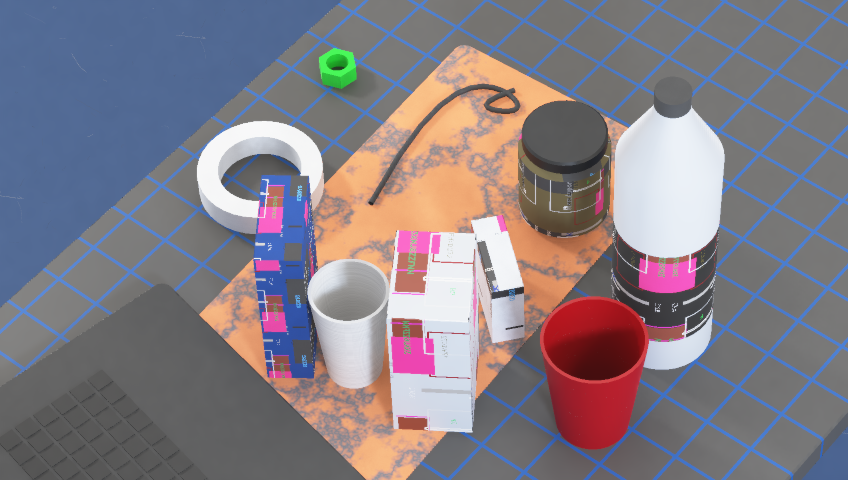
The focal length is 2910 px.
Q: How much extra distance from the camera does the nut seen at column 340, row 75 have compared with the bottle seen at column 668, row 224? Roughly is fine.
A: 0.4 metres
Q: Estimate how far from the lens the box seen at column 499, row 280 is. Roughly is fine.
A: 2.5 metres
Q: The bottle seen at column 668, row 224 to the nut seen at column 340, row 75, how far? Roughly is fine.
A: 0.5 metres
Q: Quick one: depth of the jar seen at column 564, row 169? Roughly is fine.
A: 2.5 metres
